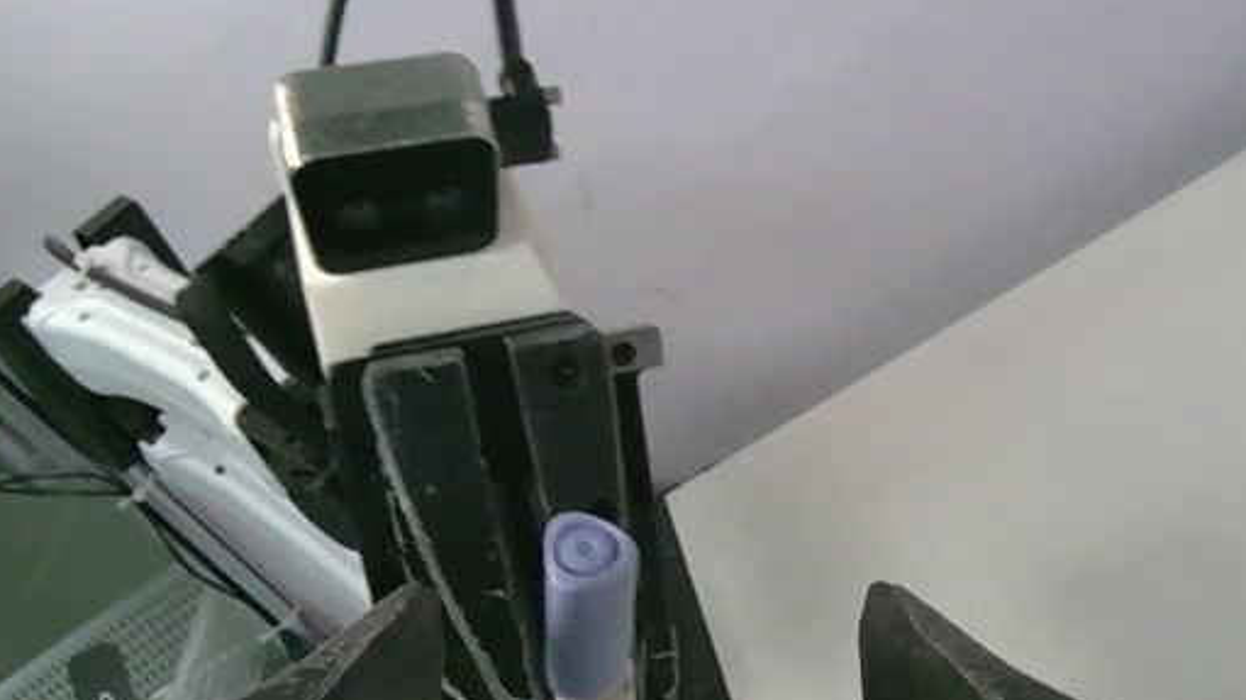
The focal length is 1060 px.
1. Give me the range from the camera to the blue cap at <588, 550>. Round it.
6 in from the camera.
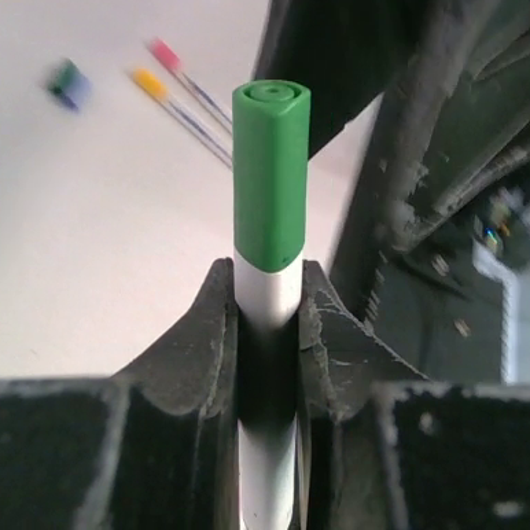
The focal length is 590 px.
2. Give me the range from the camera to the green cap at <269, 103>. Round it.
4 in from the camera.
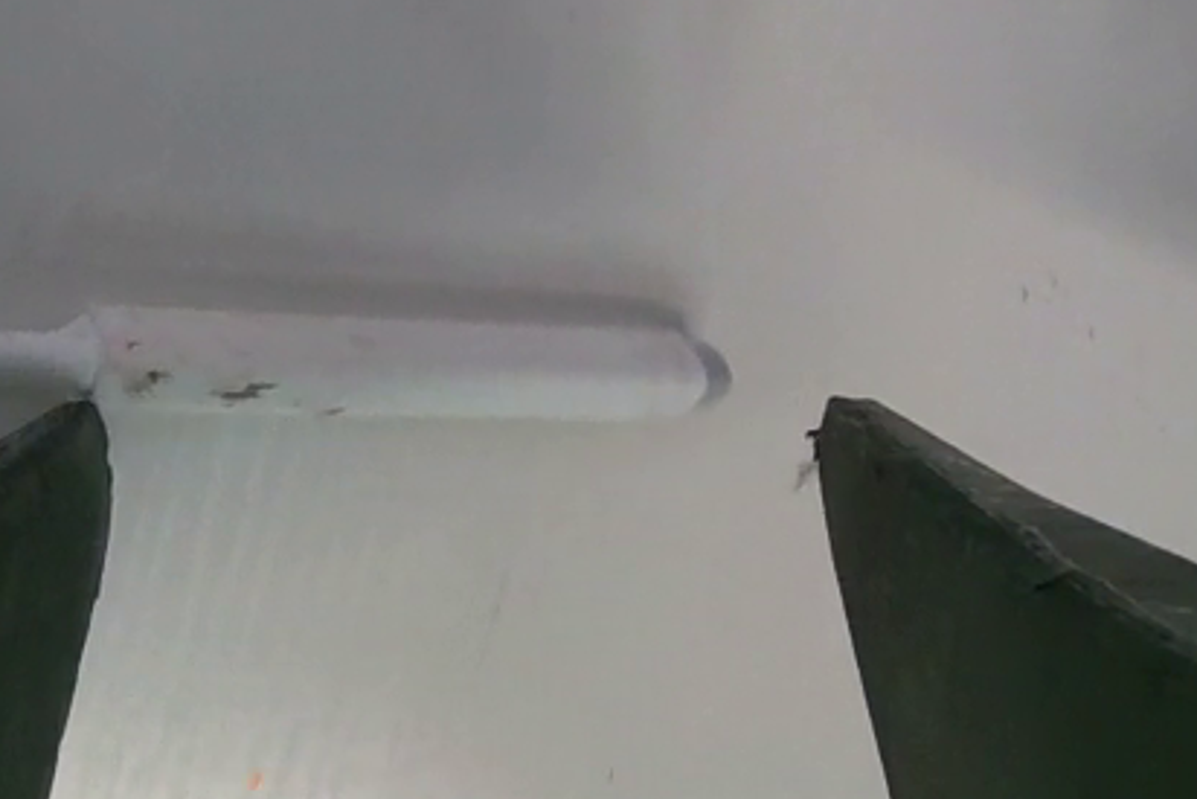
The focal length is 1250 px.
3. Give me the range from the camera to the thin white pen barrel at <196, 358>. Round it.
6 in from the camera.
